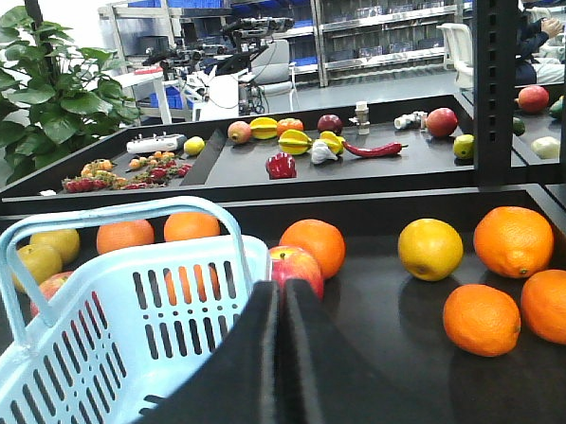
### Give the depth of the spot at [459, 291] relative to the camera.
The spot at [459, 291] sits about 52.0 cm away.

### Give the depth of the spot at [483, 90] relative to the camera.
Approximately 72.9 cm.

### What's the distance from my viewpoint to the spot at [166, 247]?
50.4 cm, roughly.

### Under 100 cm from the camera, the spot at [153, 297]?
yes

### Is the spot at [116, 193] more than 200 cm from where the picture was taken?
no

